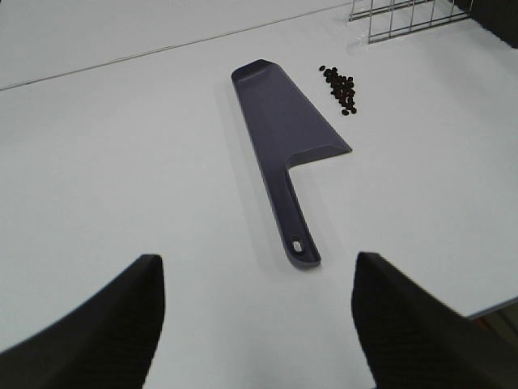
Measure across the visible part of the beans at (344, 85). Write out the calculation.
True size ~ 4.0 cm
Endpoints: (330, 93), (353, 82)
Apparent size = sqrt((353 - 330)**2 + (93 - 82)**2) = 25 px
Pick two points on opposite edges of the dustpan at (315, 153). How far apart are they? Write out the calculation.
True size ~ 11.6 cm
Endpoints: (261, 171), (347, 144)
Apparent size = sqrt((347 - 261)**2 + (171 - 144)**2) = 90 px
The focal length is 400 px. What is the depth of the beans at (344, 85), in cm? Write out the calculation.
Distance = focal length * true size / apparent size = 400 * 4.0 / 25 = 64.0 cm
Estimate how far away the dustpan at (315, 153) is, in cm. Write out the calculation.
Distance = focal length * true size / apparent size = 400 * 11.6 / 90 = 51.6 cm
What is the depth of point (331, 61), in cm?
63.5
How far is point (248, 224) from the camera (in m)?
0.445
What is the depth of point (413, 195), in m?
0.449
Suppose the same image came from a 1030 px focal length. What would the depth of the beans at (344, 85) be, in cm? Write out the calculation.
Distance = focal length * true size / apparent size = 1030 * 4.0 / 25 = 164.8 cm
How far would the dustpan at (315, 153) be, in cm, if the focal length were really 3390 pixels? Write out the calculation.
Distance = focal length * true size / apparent size = 3390 * 11.6 / 90 = 436.9 cm
